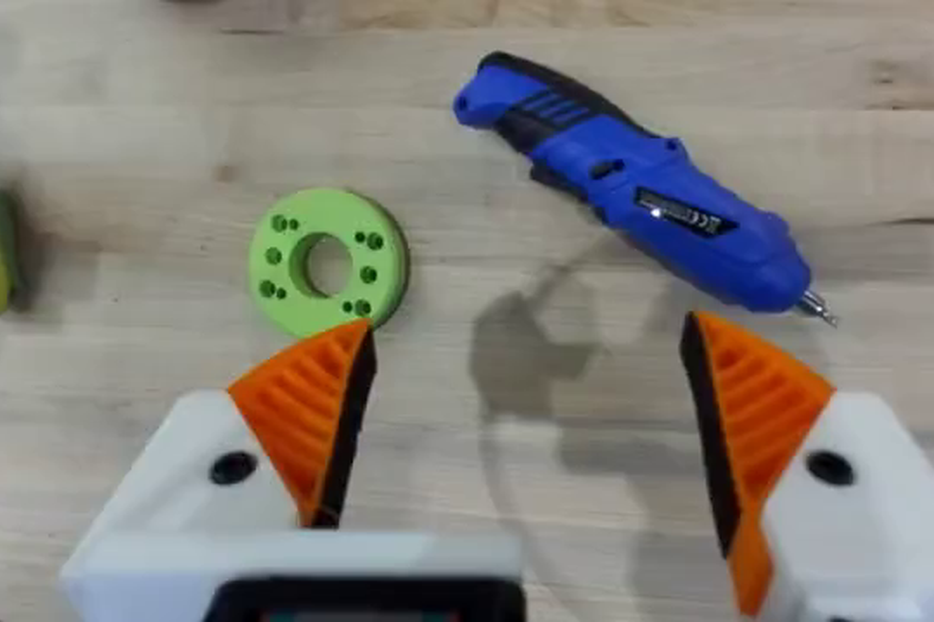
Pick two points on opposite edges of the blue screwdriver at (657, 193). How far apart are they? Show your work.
True span ≈ 22.7 cm
Endpoints: (476, 73), (827, 307)
Span in the image = √((827 − 476)² + (307 − 73)²) = 422 px
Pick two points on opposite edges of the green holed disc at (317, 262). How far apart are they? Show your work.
True span ≈ 9.1 cm
Endpoints: (249, 262), (407, 262)
Span in the image = 407 − 249 = 158 px
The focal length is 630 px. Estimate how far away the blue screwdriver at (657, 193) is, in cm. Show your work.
Depth = focal length × true span ÷ span in the image = 630 × 22.7 ÷ 422 = 33.9 cm
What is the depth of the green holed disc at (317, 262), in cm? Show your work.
Depth = focal length × true span ÷ span in the image = 630 × 9.1 ÷ 158 = 36.3 cm
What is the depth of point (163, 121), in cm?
39.2
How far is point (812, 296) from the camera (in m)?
0.343
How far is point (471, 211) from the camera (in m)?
0.368
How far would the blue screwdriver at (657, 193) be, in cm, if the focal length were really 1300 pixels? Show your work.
Depth = focal length × true span ÷ span in the image = 1300 × 22.7 ÷ 422 = 69.9 cm
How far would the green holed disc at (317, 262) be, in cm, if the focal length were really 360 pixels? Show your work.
Depth = focal length × true span ÷ span in the image = 360 × 9.1 ÷ 158 = 20.7 cm
